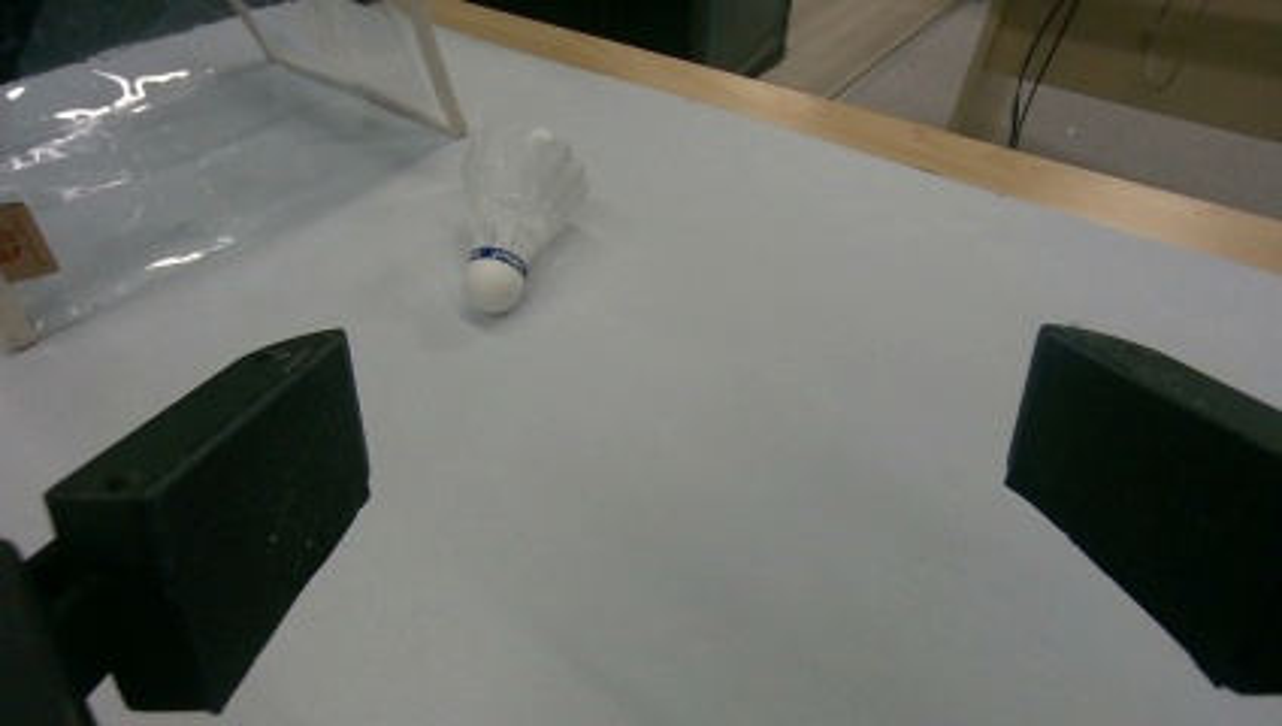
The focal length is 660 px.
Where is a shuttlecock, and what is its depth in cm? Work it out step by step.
Pixel: (518, 222)
Opposite edges: (470, 219), (569, 219)
Apparent size = 569 − 470 = 99 px
Actual size ≈ 4.7 cm
Distance = focal length × actual size ÷ apparent size = 660 × 4.7 ÷ 99 = 31.3 cm
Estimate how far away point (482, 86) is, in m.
0.459
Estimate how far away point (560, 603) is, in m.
0.202
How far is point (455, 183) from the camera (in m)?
0.372
